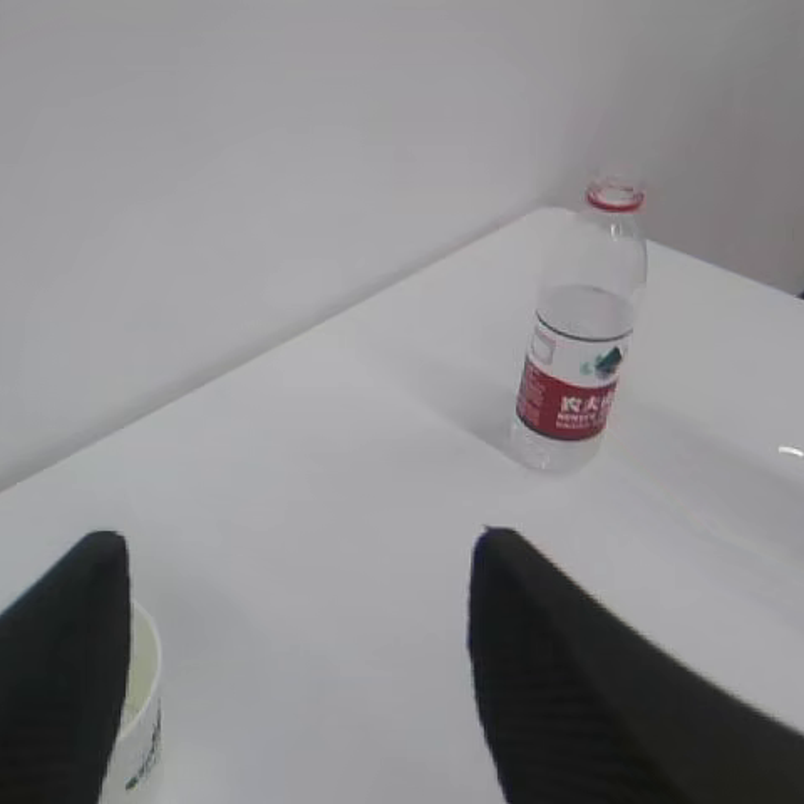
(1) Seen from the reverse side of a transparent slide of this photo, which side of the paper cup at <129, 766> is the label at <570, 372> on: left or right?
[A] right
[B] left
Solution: [B]
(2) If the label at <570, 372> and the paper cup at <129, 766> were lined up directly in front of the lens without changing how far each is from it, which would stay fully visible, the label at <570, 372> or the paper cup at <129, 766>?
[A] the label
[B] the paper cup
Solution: [B]
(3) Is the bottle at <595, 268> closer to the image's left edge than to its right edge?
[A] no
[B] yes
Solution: [A]
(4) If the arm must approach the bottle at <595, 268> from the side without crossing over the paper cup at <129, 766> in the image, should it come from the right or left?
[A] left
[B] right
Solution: [B]
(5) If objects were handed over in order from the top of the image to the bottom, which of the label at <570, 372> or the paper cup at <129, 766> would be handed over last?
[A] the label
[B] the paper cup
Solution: [B]
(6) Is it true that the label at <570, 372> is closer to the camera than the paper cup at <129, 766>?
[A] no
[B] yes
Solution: [A]
